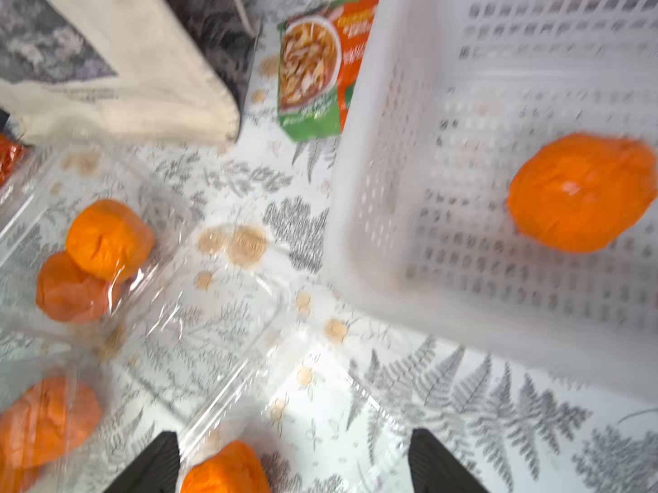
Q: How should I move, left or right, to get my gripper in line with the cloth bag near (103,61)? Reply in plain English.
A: Measured against the claw, the cloth bag near (103,61) lies left.
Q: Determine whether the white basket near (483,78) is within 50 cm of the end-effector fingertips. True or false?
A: True.
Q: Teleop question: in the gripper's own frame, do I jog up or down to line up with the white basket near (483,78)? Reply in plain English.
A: In the tool frame, pointing straight at the white basket near (483,78) requires the gripper to move up.
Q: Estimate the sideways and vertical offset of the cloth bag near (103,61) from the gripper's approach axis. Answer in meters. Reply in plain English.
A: Aligning the claw with the cloth bag near (103,61) in the gripper's own frame takes 0.182 m left and 0.128 m up.
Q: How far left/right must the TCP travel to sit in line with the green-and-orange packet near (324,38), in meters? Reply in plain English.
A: The side offset from the fingertips to the green-and-orange packet near (324,38) works out to 0.032 m right.
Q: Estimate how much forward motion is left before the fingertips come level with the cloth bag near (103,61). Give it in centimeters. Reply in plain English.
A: The approach depth from the fingertips to the cloth bag near (103,61) is about 28.1 cm.
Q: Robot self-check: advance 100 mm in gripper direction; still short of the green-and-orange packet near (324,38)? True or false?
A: True.
